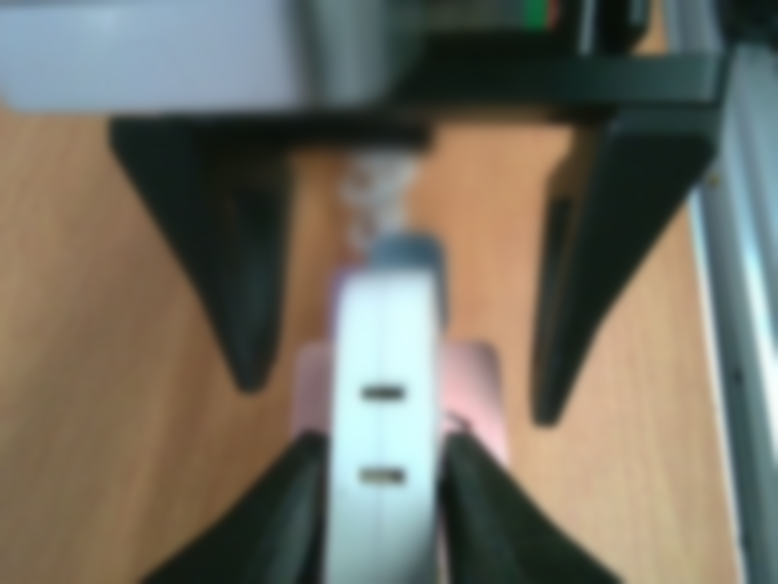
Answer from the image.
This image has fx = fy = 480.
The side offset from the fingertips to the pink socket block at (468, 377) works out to 22 mm to the right.
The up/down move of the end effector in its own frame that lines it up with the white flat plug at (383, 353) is 27 mm up.
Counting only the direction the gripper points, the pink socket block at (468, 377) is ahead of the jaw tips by 39 mm.
